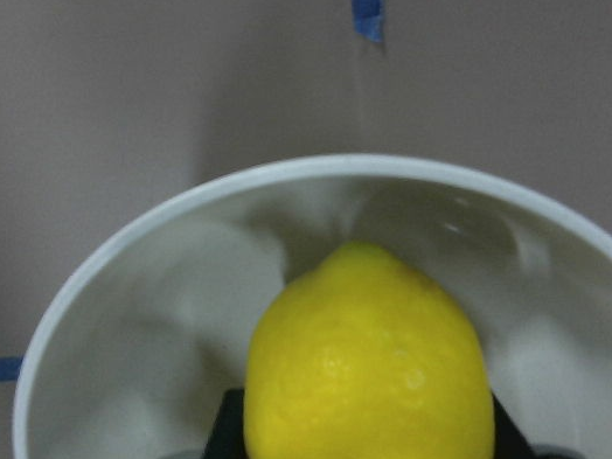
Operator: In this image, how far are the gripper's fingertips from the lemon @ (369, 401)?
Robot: Around 5.1 centimetres.
